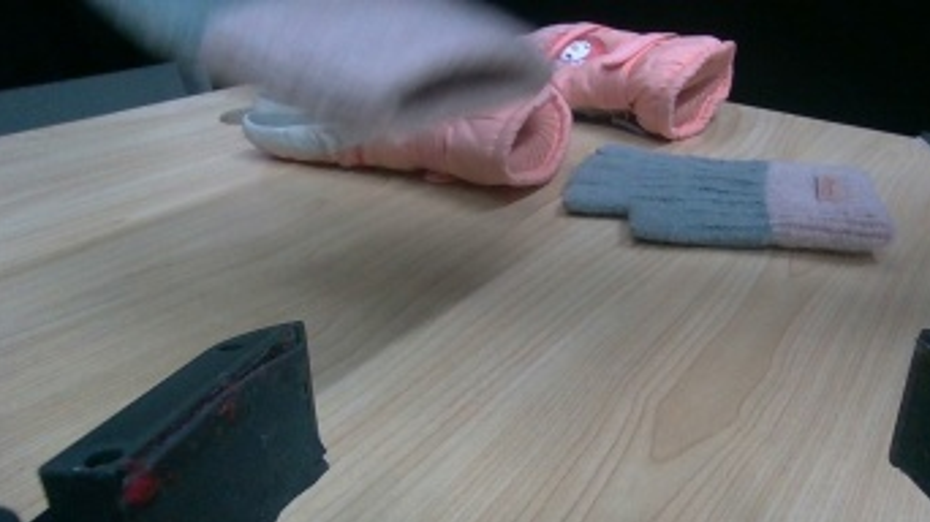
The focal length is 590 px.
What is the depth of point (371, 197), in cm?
31.4
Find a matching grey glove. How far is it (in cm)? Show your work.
Position in the image: (735, 205)
Endpoints: (567, 187), (889, 218)
Size in the image = √((889 - 567)² + (218 - 187)²) = 323 px
Real size ≈ 15.5 cm
Distance from the camera = focal length · real size / size in the image = 590 · 15.5 / 323 = 28.3 cm
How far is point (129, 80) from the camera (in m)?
1.400
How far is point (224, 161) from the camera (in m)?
0.355
